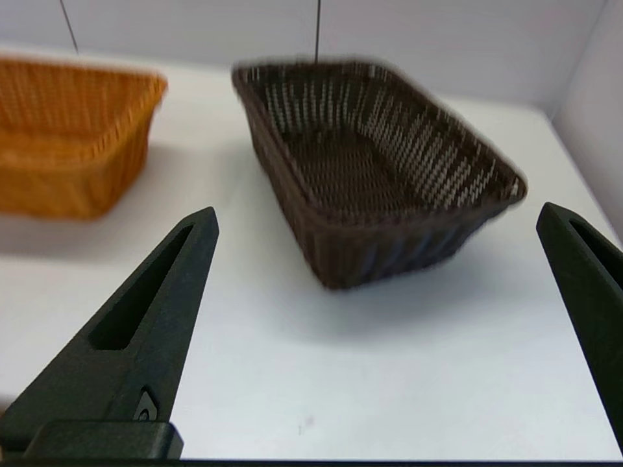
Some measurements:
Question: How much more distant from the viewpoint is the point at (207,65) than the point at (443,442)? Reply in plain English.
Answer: Compared with the point at (443,442), the point at (207,65) is farther from the lens by 16.3 inches.

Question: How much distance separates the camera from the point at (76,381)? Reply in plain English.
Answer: In this image, the depth of the point at (76,381) is roughly 2.8 inches.

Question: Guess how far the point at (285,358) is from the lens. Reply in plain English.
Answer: The estimated depth of the point at (285,358) from the camera is 11.6 inches.

